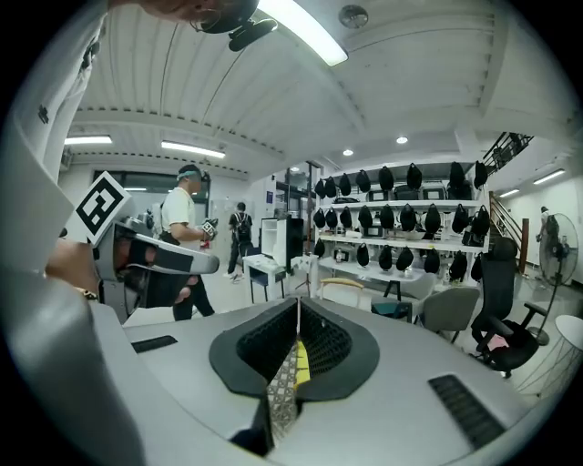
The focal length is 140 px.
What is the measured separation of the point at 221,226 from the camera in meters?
3.521

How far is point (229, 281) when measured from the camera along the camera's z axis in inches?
100.09

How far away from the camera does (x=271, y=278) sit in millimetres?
1272

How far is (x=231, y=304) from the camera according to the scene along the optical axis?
1.781 meters

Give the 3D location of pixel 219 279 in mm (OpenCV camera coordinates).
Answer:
(-1606, 1020, 2582)

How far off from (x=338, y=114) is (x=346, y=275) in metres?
2.637

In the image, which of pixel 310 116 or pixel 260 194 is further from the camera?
pixel 260 194

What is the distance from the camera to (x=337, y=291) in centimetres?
192.6

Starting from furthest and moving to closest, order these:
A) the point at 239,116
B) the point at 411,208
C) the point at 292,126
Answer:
the point at 292,126, the point at 239,116, the point at 411,208

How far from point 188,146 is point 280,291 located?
3.045 m

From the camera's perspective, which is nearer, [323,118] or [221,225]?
[323,118]

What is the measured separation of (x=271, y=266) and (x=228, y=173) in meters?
3.933

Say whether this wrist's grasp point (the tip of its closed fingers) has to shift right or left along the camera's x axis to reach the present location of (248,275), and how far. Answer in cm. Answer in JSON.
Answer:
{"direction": "left", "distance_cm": 59.1}

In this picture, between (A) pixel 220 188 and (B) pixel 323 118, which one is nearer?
(B) pixel 323 118

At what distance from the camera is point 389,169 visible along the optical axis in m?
1.199

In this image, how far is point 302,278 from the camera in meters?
2.875

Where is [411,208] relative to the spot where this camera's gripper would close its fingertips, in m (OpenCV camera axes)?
(1.107, -0.271, 0.971)

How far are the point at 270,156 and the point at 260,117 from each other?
1004 mm

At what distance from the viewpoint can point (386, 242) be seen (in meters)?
1.285

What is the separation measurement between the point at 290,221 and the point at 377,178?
49.55 inches

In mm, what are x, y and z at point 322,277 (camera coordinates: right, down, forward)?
(482, 855, 2470)

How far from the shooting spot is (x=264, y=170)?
3.835 m

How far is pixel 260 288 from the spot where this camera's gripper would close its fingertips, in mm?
2522

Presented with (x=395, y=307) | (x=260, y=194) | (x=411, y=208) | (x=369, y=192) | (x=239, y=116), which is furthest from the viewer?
(x=260, y=194)

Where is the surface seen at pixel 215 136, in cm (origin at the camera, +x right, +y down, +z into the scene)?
(-140.1, -165.9, 188.9)

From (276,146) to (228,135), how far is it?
105.0cm

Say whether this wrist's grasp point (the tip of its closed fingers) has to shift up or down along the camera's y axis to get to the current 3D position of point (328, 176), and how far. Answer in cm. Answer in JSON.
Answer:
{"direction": "up", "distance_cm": 80.8}
